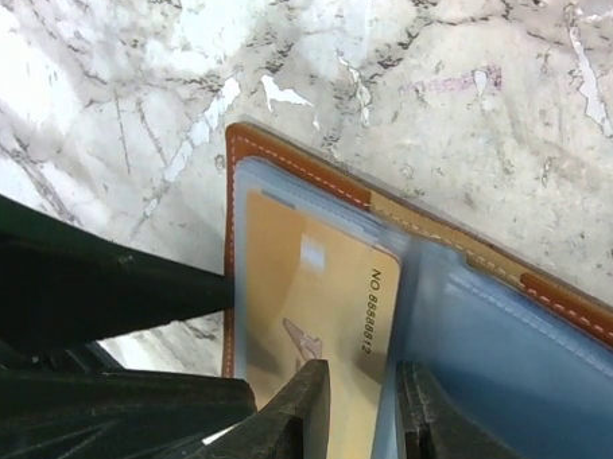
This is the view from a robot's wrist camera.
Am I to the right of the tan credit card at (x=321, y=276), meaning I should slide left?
yes

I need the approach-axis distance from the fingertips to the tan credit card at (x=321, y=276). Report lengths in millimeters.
23

